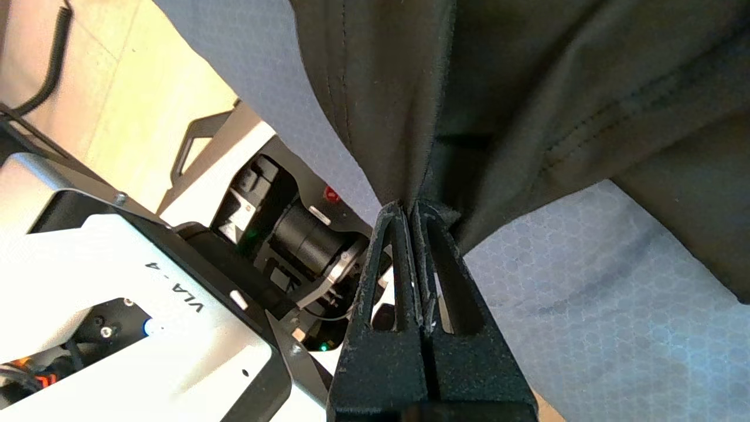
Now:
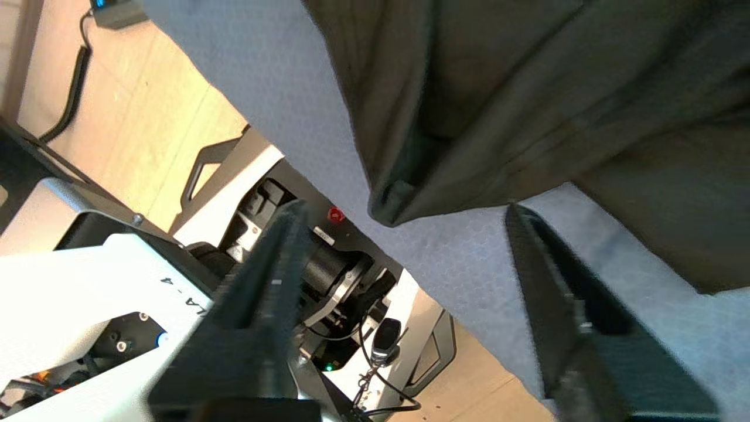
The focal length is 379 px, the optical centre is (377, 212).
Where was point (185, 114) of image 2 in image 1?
[175, 84]
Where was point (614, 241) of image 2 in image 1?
[646, 242]
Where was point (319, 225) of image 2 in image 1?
[314, 204]
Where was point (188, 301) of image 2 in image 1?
[176, 287]
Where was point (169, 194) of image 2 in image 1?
[159, 168]
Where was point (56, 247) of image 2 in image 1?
[31, 229]
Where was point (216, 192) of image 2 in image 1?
[207, 167]
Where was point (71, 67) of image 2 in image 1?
[52, 30]
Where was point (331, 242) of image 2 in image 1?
[327, 222]
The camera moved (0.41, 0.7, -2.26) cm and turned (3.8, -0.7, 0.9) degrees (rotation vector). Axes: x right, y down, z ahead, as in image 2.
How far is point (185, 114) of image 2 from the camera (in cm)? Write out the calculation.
In image 1: (175, 84)
Lens distortion: small
Without the rotation = (175, 84) rotated by (-3.8, 0.7, -0.9) degrees = (183, 115)
Shift in x = 183 − 185 = -2 px, too small to triangulate
Depth ≈ 102.6 cm
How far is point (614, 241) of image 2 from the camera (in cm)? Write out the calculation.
In image 1: (646, 242)
Lens distortion: small
Without the rotation = (646, 242) rotated by (-3.8, 0.7, -0.9) degrees = (656, 263)
Shift in x = 656 − 614 = 42 px
Pixels from centre = 656 − 377 = 279 px
Depth = (focal length × move right − pixels from centre × move ahead) ÷ shift = (379 × 0.41 − 279 × (-2.26)) ÷ 42 = (155.39 − (-630.54)) ÷ 42 = 785.93 ÷ 42 = 18.7 cm
